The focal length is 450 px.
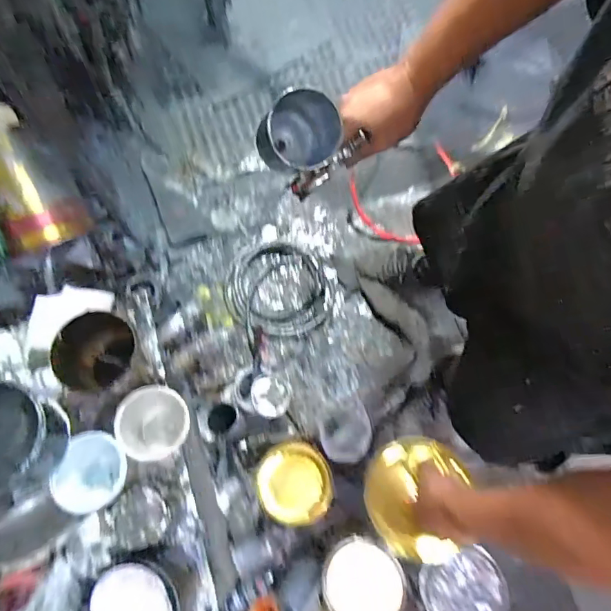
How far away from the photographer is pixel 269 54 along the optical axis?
1616 millimetres

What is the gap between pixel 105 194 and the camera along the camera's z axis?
959 millimetres

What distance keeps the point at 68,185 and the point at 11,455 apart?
580 mm

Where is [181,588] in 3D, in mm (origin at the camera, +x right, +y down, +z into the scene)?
(-162, 369, 581)

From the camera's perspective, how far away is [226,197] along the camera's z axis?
143.2cm

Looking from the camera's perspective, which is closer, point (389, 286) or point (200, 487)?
point (200, 487)

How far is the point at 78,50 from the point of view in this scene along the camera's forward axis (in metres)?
0.63

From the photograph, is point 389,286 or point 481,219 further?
point 389,286

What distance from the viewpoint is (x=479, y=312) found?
2.273 feet

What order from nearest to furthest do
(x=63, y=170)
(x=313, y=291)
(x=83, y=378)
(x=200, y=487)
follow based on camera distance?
(x=83, y=378), (x=63, y=170), (x=200, y=487), (x=313, y=291)

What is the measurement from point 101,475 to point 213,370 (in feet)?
1.96

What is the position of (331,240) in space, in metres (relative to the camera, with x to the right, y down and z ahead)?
(0.079, -0.201, 1.383)

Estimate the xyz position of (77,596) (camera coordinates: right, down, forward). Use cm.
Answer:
(-27.9, 35.6, 54.0)

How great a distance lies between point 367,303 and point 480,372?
2.189 feet

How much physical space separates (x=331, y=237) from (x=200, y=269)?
0.42 metres

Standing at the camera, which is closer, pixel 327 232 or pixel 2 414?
pixel 2 414

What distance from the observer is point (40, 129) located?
2.595 ft

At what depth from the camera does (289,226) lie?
1454 mm

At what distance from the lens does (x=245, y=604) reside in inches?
41.17

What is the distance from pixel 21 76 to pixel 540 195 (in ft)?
2.47

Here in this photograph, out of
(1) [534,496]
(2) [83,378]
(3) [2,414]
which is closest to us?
(1) [534,496]

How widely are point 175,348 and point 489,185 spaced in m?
0.87

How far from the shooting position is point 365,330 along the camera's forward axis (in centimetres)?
129.0
